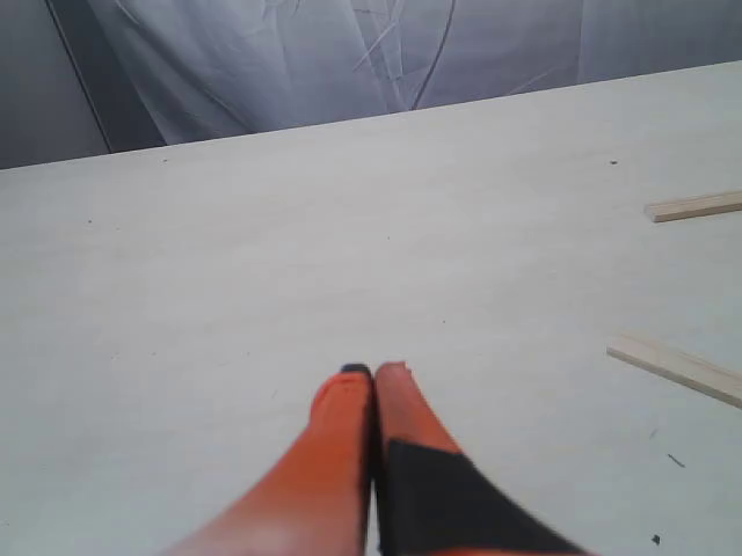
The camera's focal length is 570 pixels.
Query: What side-to-side motion aligns the claw with the smooth pale wooden strip @ x=655, y=358?
1. left 16 centimeters 2. right 16 centimeters
Result: 2.
Query: Report the distance the smooth pale wooden strip @ x=655, y=358 lies ahead of the fingertips along the gripper's heading.
1. 19 centimeters 2. 39 centimeters 3. 27 centimeters
Result: 1.
